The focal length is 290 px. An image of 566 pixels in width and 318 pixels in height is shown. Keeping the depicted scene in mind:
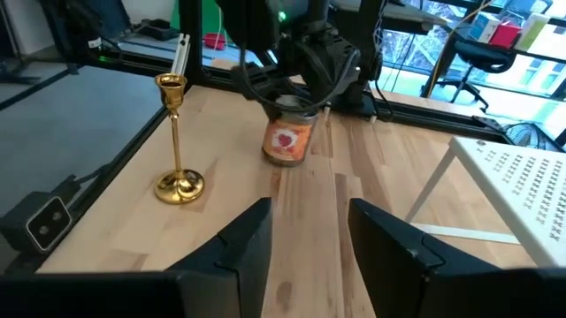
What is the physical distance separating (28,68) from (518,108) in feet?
15.548

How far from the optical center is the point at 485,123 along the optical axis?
69.7 centimetres

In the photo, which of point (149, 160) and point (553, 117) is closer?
point (149, 160)

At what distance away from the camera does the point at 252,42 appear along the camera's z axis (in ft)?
0.907

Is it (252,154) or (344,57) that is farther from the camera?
(252,154)

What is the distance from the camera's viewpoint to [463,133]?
0.671m

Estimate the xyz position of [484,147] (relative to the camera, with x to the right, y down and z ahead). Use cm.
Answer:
(21.5, -1.3, 31.3)

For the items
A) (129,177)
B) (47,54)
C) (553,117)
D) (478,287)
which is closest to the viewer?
(478,287)

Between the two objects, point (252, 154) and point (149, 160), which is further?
point (252, 154)

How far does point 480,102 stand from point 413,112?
9.935 ft

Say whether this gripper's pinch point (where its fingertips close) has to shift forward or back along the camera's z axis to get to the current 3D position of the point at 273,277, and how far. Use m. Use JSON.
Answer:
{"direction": "forward", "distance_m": 0.210}

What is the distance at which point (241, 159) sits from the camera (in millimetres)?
472

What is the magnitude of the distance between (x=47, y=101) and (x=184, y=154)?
2.111 meters

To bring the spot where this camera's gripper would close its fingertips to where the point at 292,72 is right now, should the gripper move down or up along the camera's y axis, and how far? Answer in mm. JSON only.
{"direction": "up", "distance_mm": 128}

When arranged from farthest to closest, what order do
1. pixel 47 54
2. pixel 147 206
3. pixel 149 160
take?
pixel 47 54
pixel 149 160
pixel 147 206

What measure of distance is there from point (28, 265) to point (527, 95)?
4557mm

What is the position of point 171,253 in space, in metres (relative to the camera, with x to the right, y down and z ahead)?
(-0.133, 0.107, 0.322)

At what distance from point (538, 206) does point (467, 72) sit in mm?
3401

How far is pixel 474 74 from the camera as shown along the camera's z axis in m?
3.247

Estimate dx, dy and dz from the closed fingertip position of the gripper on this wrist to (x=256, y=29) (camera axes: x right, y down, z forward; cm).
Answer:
(-4.1, -14.0, 15.8)

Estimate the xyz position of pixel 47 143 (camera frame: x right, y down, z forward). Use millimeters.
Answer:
(-1367, -88, 1601)

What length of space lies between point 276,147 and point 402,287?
391 millimetres

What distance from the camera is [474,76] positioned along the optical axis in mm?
3253

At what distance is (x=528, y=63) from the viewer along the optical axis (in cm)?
324.1

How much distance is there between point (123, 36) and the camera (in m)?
2.849

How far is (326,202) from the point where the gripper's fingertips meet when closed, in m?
0.324

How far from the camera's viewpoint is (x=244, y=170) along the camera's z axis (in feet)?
1.480
